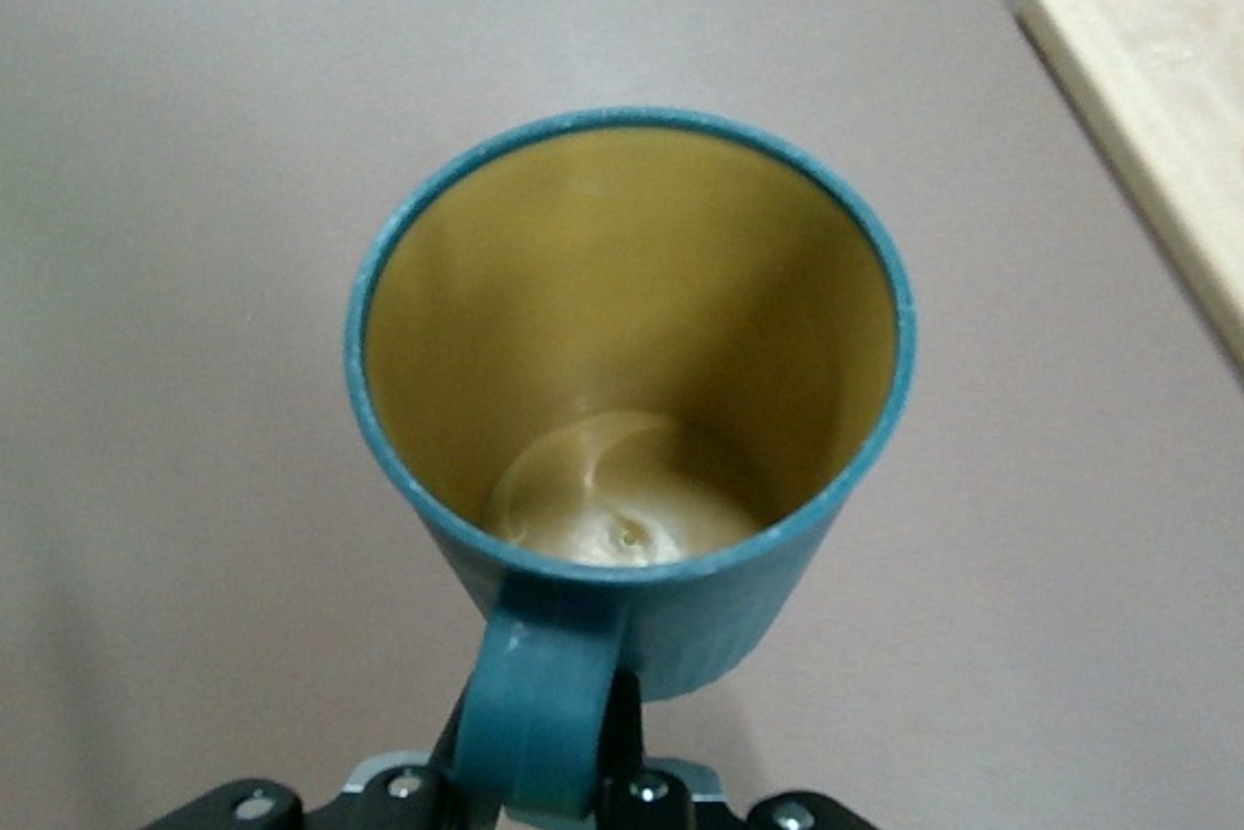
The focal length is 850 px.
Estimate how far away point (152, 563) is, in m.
0.327
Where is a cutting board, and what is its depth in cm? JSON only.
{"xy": [1170, 31], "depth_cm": 34.2}
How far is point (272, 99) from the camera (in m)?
0.383
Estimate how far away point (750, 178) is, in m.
0.141
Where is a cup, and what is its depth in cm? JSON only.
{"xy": [629, 338], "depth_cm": 18.6}
